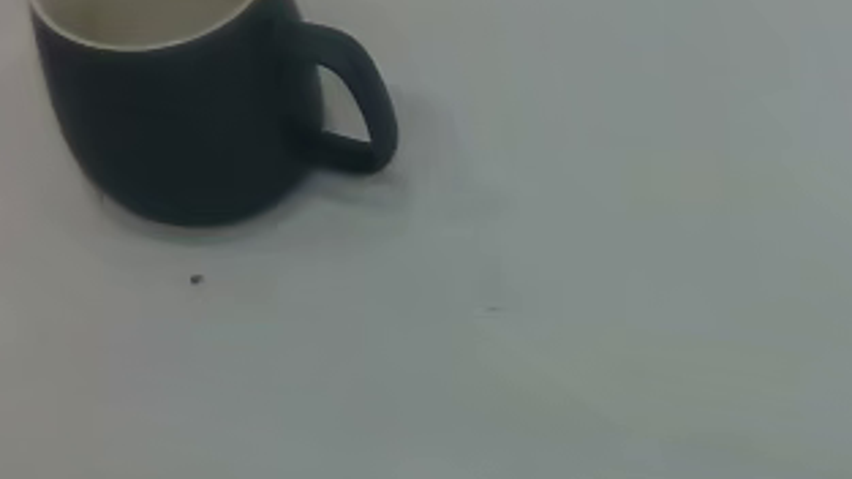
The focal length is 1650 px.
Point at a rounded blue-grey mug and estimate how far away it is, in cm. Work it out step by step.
Position in the image: (181, 58)
Endpoints: (55, 106), (302, 18)
Size in pixels = sqrt((302 - 55)**2 + (106 - 18)**2) = 262 px
True size ~ 8.8 cm
Depth = focal length * true size / size in pixels = 1650 * 8.8 / 262 = 55.4 cm
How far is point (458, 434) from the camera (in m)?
0.56
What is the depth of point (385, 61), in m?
0.66
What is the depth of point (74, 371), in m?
0.58
